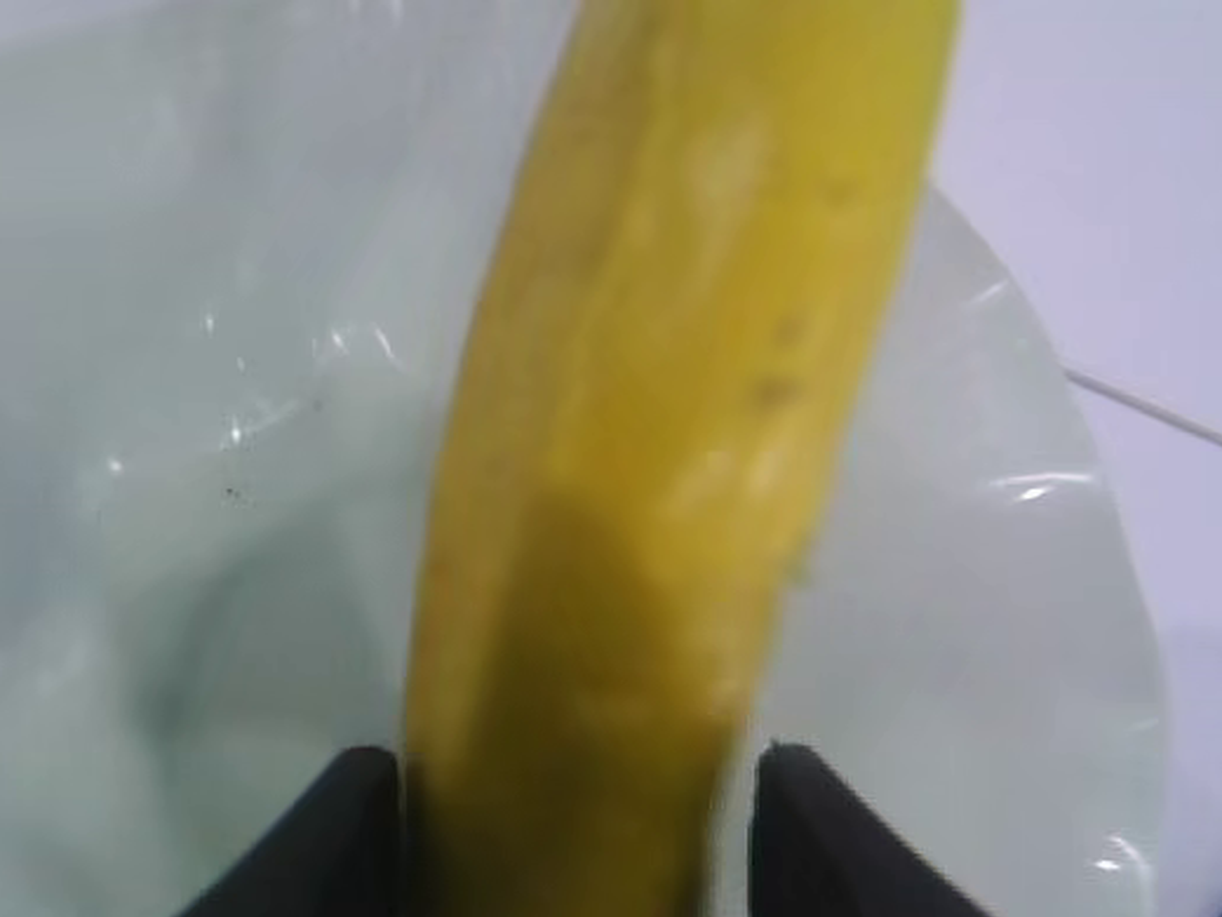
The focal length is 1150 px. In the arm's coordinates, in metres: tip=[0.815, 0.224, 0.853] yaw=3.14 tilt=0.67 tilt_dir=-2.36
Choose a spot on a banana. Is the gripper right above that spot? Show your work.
Banana: pixel (689, 283)
Where the gripper would land: (579, 830)
Error right in the picture ≈ -0.010 m (measured in the arm's xy plane; from this camera angle, the point appears right of the landing spot)
Error up in the picture ≈ 0.048 m
Picture right, in the arm's axes = (cos(yaw), sin(yaw)) = (cos(3.14), sin(3.14)) = (-1.000, 0.002)
Picture up, in the arm's axes = (-sin(yaw), cos(yaw)) = (-0.002, -1.000)
Move = error right × picture right + error up × picture up = -0.010 × (-1.000, 0.002) + 0.048 × (-0.002, -1.000) = (0.010, -0.048) m
New position = tip + move = (0.815, 0.224) + (0.010, -0.048) = (0.825, 0.176) m
Length of the move = √(0.010² + (-0.048)²) = 0.049 m
Lined up (within 0.02 m)? 0.049 ≥ 0.02, so no
